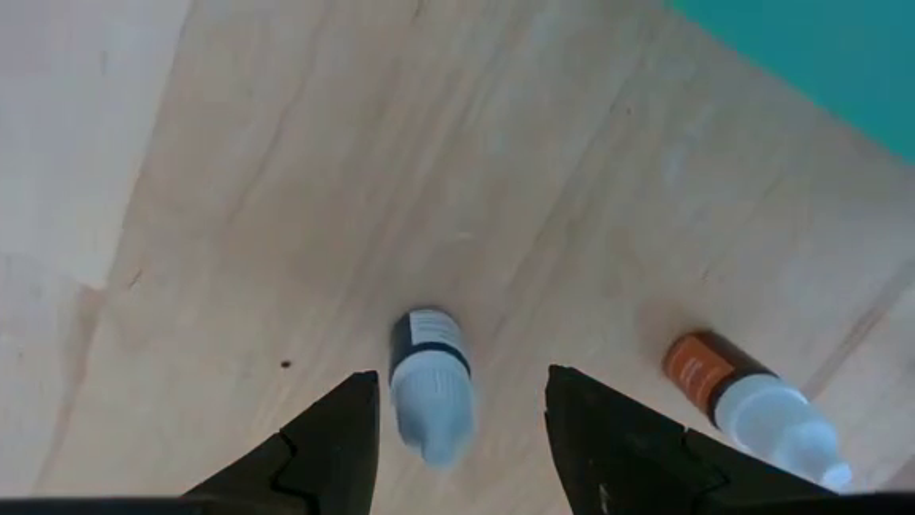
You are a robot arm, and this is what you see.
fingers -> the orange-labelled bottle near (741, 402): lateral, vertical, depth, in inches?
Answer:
right by 2.5 in, down by 0.3 in and forward by 0.1 in
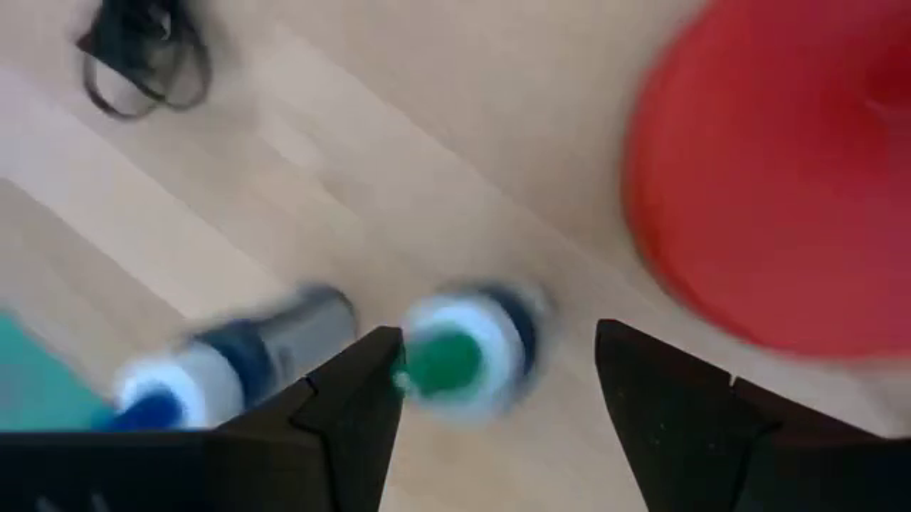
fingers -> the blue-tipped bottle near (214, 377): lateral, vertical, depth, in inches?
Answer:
left by 2.9 in, down by 0.6 in and forward by 0.1 in
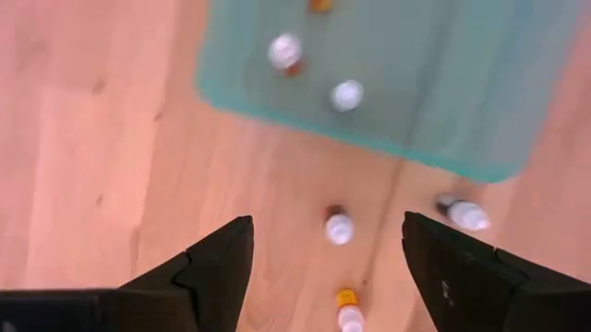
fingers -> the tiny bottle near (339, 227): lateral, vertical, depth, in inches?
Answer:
right by 0.8 in, down by 2.5 in and forward by 3.9 in
